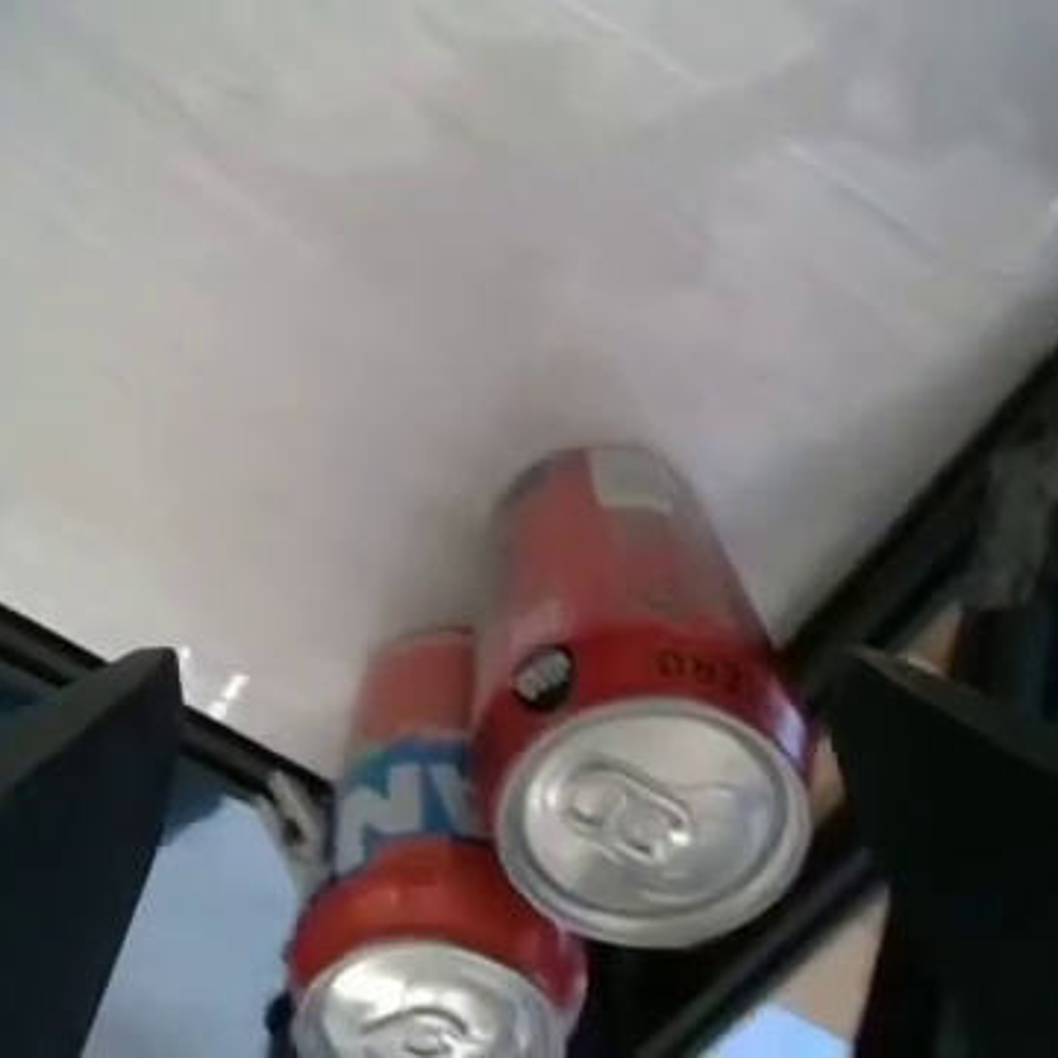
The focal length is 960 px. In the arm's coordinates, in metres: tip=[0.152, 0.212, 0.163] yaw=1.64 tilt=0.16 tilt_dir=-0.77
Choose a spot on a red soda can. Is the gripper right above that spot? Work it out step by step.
Red soda can: pixel (645, 730)
Going straight down, the gripper lands at: (546, 323)
Error right in the image ≈ 0.021 m
Error up in the image ≈ -0.039 m
Image right, in the arm's axes = (cos(yaw), sin(yaw)) = (cos(1.64), sin(1.64)) = (-0.069, 0.998)
Image up, in the arm's axes = (-sin(yaw), cos(yaw)) = (-0.998, -0.069)
Move = error right * image right + error up * image up = 0.021 * (-0.069, 0.998) + (-0.039) * (-0.998, -0.069) = (0.037, 0.024) m
Target = tip + move = (0.152, 0.212) + (0.037, 0.024) = (0.189, 0.236) m
Distance to move = sqrt(0.037^2 + 0.024^2) = 0.044 m
Lined up (within 0.02 m)? 0.044 >= 0.02, so no
